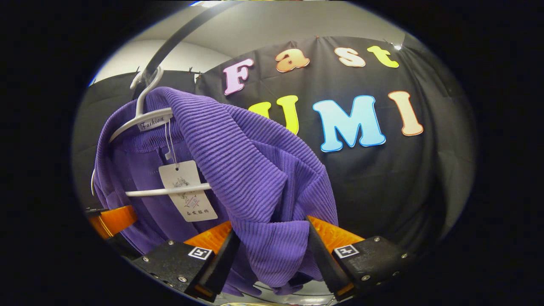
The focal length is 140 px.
Input: What's the camera depth reading for point (x=290, y=125)? Give it in centimetres.
Output: 75.5 centimetres.
Input: Depth order question: does point (x=272, y=197) come after point (x=375, y=106) going away from the camera?
Output: No.
Input: Give me the direct distance from point (x=272, y=197) to point (x=327, y=233). Give it in centimetres.
Output: 5.5 centimetres.
Input: Please tell me the depth of point (x=327, y=233) as seen from the camera. Give it in centimetres.
Output: 8.3 centimetres.
Input: Which one is more distant from the lens: point (x=243, y=235) or point (x=249, y=100)?
Output: Point (x=249, y=100).
Input: What is the Euclidean distance between point (x=249, y=100) and point (x=237, y=148)? Give it in centimetres.
Output: 84.6 centimetres.
Input: Give me the depth of point (x=237, y=148). Give it in centimetres.
Output: 9.1 centimetres.
